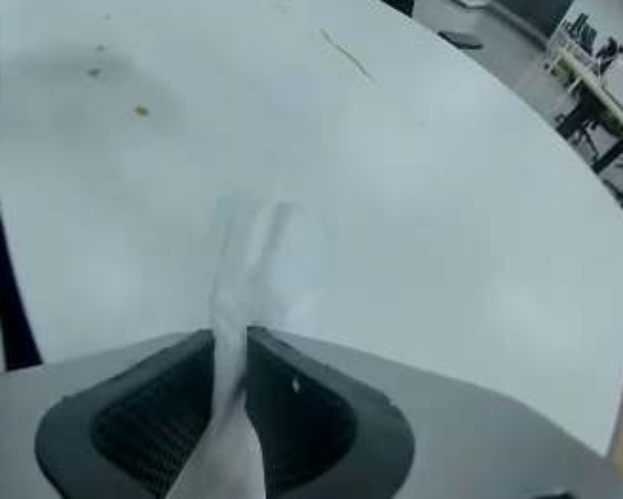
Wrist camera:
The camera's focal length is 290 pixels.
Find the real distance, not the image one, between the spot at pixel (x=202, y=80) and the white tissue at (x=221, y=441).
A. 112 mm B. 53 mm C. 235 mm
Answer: C
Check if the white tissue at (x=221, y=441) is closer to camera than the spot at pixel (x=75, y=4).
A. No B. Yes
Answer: B
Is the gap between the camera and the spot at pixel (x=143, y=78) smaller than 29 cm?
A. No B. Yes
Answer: B
